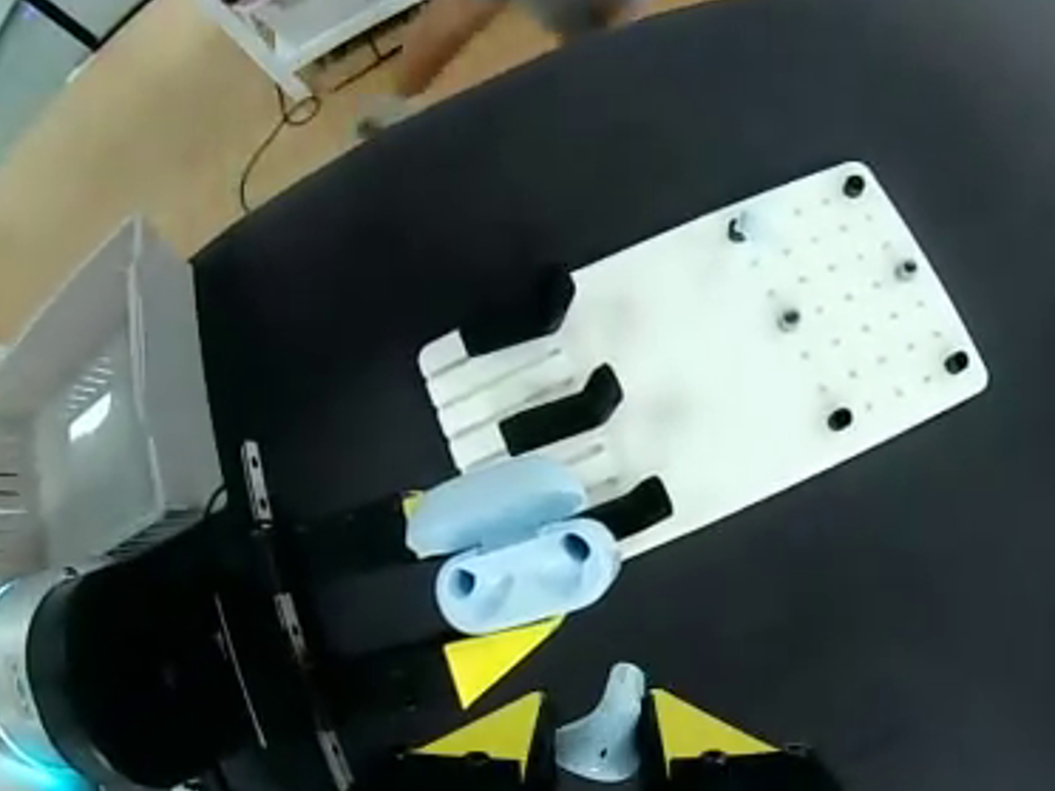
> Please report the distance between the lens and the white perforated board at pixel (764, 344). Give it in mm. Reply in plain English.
The distance between the camera and the white perforated board at pixel (764, 344) comes out to 311 millimetres.
